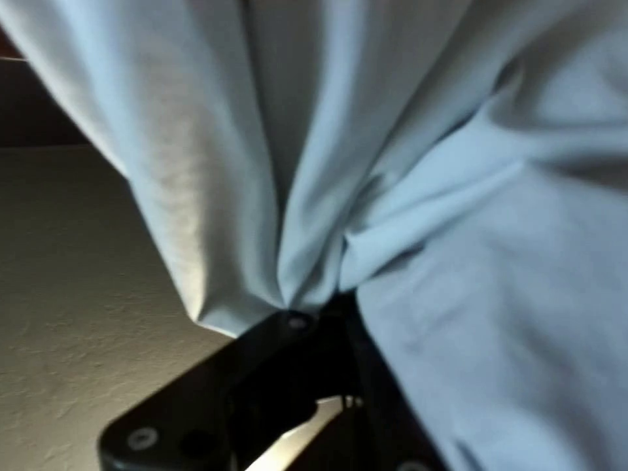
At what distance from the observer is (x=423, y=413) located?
82mm

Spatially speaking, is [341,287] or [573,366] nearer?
[573,366]

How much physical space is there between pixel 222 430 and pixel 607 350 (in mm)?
75

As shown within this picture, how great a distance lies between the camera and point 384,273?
0.433 ft

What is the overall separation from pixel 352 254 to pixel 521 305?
0.047 m

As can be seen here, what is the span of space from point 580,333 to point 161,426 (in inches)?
3.26

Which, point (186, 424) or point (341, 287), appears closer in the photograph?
point (186, 424)

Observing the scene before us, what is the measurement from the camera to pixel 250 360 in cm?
10.4

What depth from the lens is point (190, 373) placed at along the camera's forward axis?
0.325 feet

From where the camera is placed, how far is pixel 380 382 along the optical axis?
0.092 metres

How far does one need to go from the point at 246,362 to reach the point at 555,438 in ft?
0.192

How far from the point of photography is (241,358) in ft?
0.343

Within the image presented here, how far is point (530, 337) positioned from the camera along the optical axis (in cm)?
9.9

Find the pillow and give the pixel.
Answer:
[509,275]

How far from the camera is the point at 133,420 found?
86 millimetres

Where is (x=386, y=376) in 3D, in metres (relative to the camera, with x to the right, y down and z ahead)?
(0.014, 0.027, 0.094)

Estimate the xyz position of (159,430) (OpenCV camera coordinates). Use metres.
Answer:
(-0.027, 0.035, 0.084)
